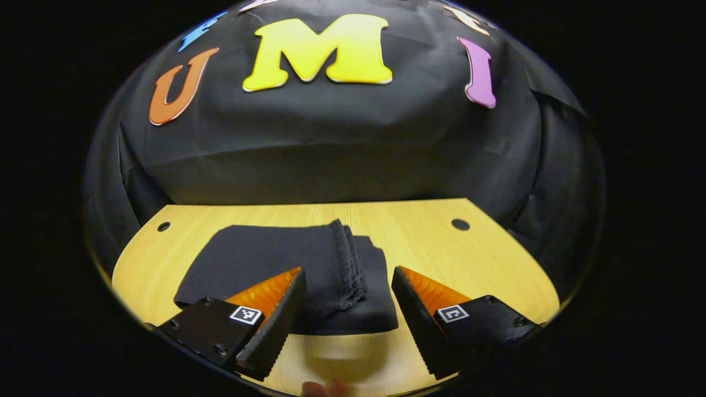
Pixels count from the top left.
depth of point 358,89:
11.1 inches
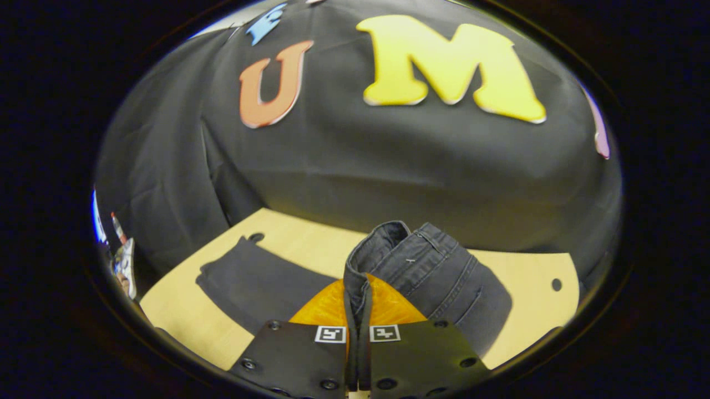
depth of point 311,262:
19.6 inches
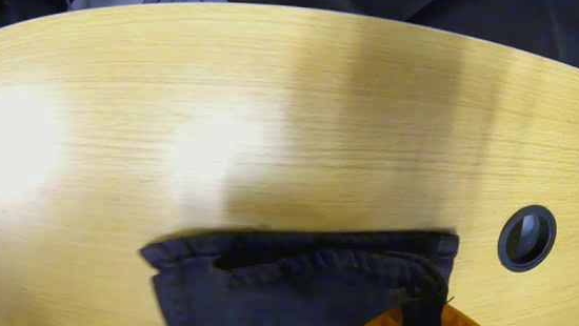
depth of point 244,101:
6.8 inches
